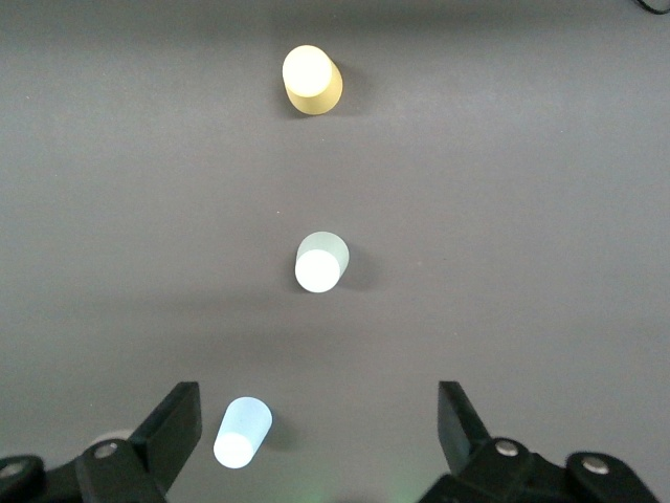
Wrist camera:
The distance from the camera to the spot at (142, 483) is 3 in.
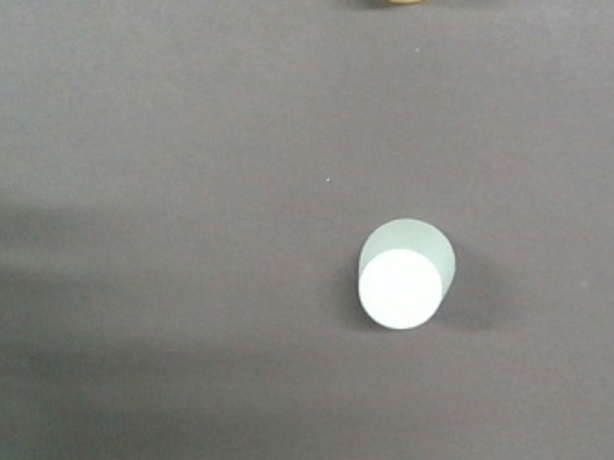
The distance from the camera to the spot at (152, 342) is 24 in.
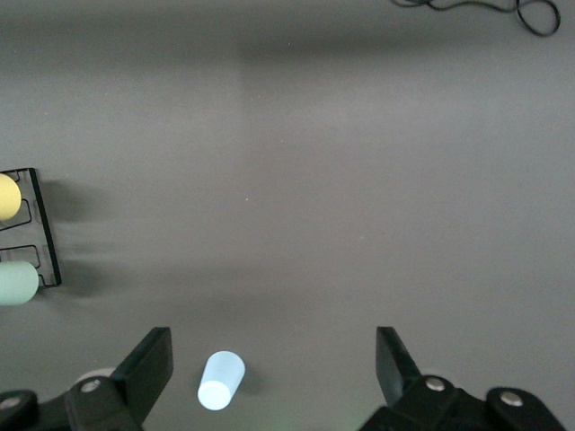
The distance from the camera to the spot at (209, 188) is 25 in.
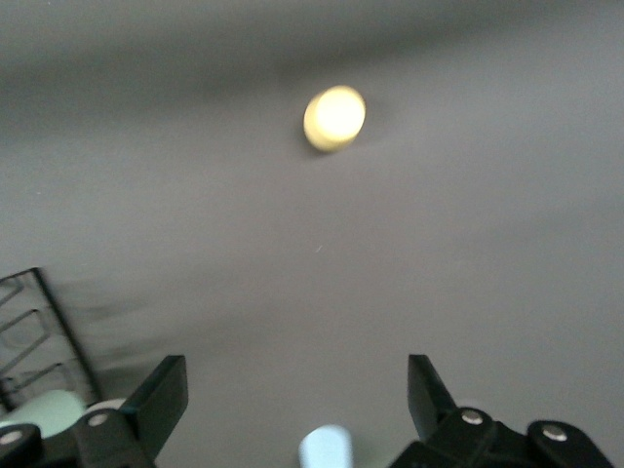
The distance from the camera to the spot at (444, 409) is 4 in.
